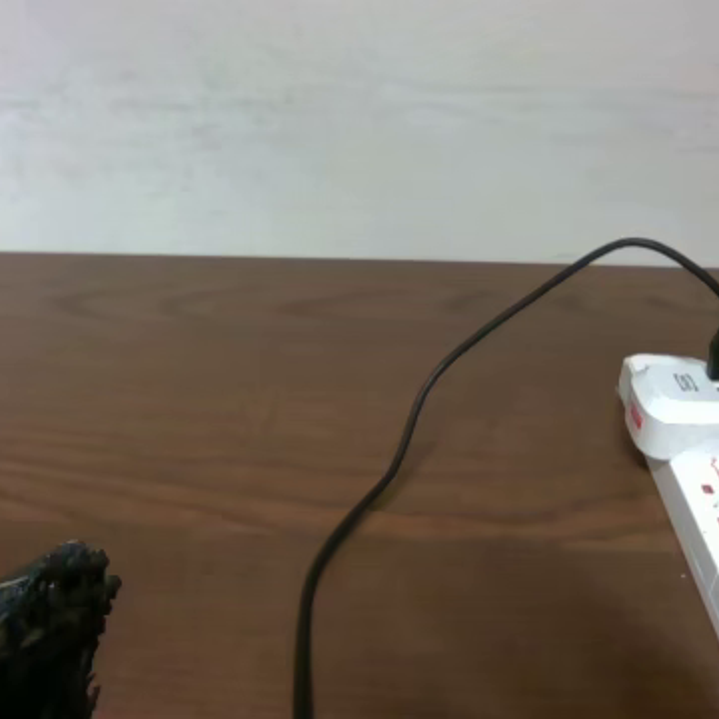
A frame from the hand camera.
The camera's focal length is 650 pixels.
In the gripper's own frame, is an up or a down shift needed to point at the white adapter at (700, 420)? Down.
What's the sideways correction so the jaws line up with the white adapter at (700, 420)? Right by 14.6 cm.
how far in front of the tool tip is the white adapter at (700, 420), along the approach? 21.2 cm.
